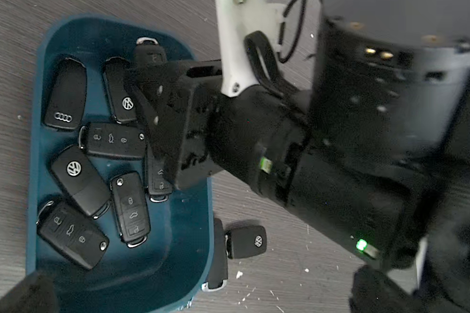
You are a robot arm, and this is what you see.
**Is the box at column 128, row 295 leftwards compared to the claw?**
yep

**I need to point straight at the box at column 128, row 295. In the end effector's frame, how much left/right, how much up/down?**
63 mm left; 186 mm down.

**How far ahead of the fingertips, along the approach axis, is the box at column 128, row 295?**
Approx. 128 mm.

